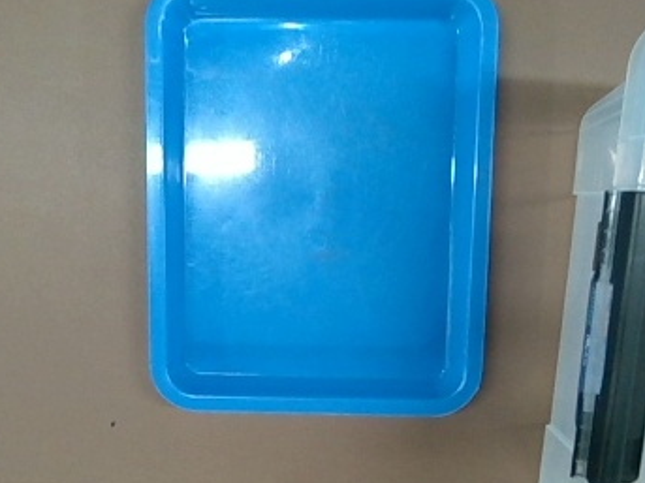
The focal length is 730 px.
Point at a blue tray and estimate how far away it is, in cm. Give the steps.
Pixel: (320, 106)
Edges: (147, 193), (489, 197)
Size in the image = √((489 − 147)² + (197 − 193)²) = 342 px
Actual size ≈ 26.6 cm
Depth = focal length × actual size ÷ size in the image = 730 × 26.6 ÷ 342 = 56.8 cm
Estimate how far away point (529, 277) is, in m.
0.596
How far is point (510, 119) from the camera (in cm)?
57.7
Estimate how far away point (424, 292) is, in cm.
59.7
